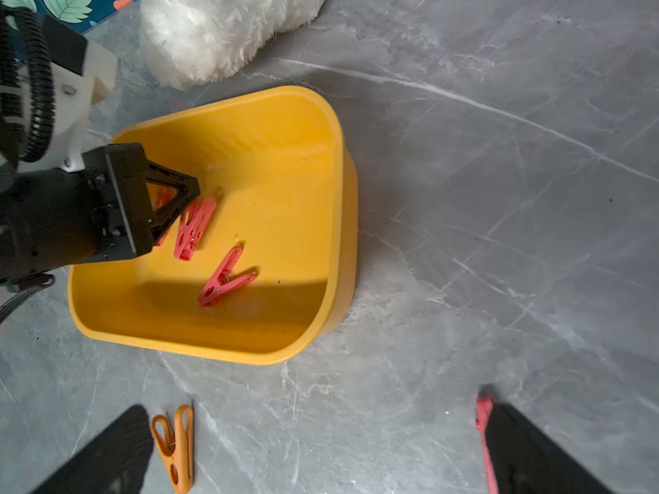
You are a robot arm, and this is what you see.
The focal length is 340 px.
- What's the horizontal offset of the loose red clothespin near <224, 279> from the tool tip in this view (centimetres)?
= left by 7.2
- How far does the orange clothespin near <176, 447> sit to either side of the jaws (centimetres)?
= left by 10.4
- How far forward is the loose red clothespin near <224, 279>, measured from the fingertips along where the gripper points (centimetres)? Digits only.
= 17.9
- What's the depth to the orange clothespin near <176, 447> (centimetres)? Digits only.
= 27.0
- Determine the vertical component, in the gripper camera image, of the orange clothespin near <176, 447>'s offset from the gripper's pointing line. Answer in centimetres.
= down by 17.6
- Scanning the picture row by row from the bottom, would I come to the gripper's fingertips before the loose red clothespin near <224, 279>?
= yes
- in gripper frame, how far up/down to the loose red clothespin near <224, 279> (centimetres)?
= down by 7.8
